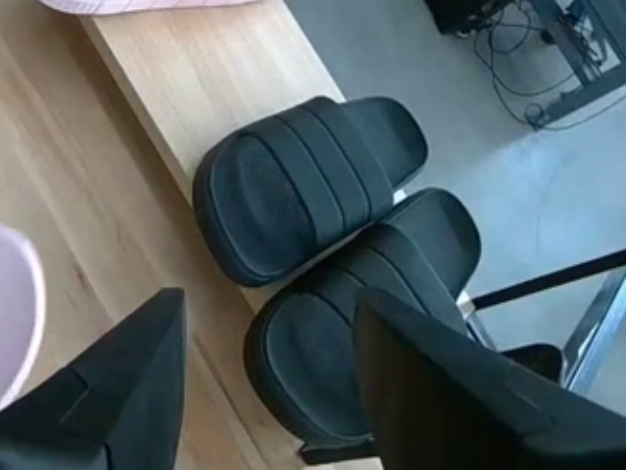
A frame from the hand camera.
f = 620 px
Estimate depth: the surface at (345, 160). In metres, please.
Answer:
0.39 meters
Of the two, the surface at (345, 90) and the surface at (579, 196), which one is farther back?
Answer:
the surface at (579, 196)
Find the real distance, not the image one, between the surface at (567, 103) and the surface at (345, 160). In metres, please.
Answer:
2.95 meters
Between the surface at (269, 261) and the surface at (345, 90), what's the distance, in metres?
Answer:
1.98 meters
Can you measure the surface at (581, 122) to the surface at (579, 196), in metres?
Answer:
0.57 meters
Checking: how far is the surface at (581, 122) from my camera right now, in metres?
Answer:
3.51 meters
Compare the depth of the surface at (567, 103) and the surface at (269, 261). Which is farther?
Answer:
the surface at (567, 103)
